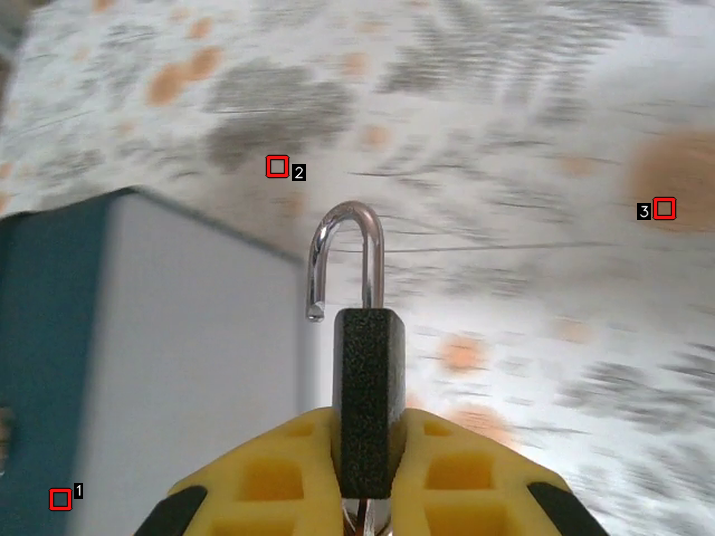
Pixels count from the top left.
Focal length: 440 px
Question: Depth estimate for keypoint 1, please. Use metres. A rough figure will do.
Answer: 0.12m

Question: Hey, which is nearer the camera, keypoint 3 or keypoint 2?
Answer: keypoint 3

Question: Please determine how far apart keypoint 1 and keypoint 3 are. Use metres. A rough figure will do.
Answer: 0.24m

